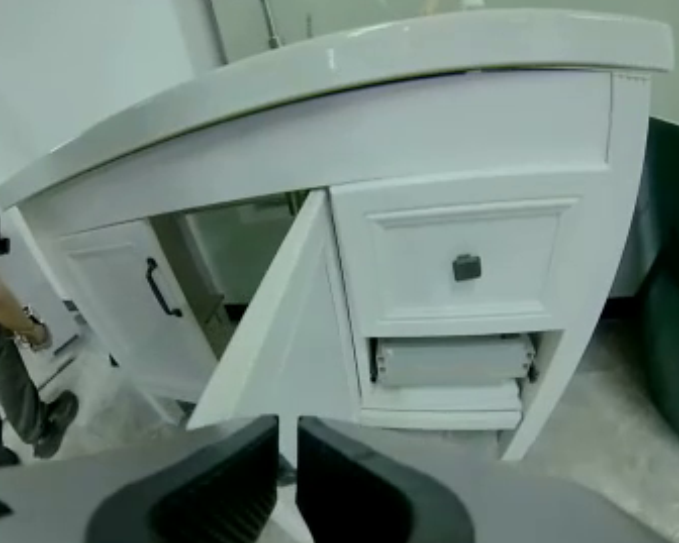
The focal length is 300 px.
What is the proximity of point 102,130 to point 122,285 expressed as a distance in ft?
1.008

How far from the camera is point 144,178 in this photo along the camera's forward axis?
34.8cm

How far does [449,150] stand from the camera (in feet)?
0.951

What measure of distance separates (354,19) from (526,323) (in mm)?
821

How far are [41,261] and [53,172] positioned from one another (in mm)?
1276

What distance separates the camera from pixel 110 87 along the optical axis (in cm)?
67.9

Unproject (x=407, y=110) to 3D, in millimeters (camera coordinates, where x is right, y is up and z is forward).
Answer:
(67, 153, 272)

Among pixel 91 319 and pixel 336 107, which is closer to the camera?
pixel 336 107

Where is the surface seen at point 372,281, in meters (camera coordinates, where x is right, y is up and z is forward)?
(0.041, -0.012, 0.378)

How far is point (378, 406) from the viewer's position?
0.574 metres

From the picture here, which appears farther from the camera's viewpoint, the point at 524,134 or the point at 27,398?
the point at 27,398

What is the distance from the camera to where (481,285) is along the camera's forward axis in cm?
36.1

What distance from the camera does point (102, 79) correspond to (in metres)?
0.652

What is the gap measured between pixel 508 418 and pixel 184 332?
0.644 m

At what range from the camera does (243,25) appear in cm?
71.3

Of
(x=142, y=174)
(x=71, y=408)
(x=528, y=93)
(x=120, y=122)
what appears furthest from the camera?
(x=71, y=408)

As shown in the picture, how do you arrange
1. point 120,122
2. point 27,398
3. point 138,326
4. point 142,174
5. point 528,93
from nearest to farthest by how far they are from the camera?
point 528,93, point 120,122, point 142,174, point 138,326, point 27,398

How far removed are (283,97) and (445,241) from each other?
225mm

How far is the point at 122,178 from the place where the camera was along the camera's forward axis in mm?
351

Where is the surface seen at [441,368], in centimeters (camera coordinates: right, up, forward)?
(17.6, -16.4, 50.5)

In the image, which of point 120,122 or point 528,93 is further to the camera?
point 120,122

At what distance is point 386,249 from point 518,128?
0.608 feet

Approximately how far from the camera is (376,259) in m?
0.361
